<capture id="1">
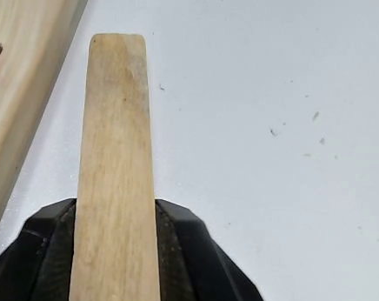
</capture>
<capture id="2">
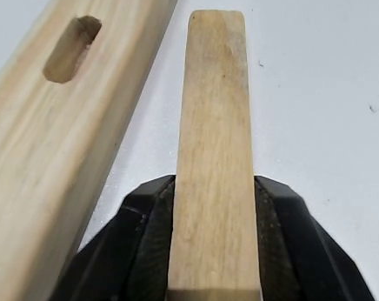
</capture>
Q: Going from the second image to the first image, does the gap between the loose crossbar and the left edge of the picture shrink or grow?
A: Shrink
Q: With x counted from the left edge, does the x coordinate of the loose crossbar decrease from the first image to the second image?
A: No
